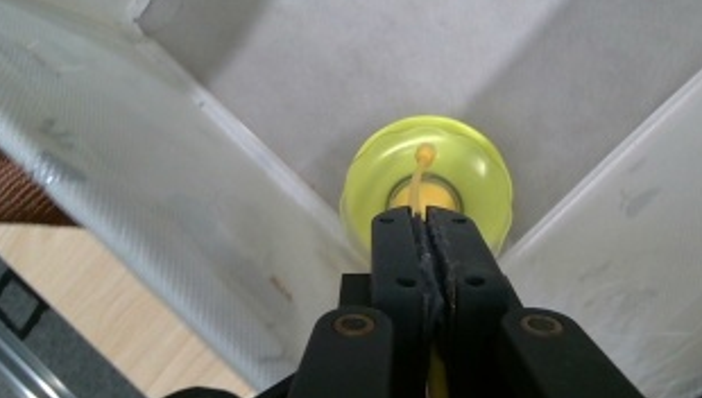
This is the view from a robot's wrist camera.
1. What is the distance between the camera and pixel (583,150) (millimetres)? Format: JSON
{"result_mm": 276}
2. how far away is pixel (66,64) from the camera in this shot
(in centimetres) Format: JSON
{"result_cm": 19.2}
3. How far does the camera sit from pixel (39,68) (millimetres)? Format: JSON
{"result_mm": 169}
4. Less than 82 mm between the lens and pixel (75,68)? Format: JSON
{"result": false}
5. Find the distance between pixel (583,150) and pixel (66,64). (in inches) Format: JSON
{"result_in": 10.0}
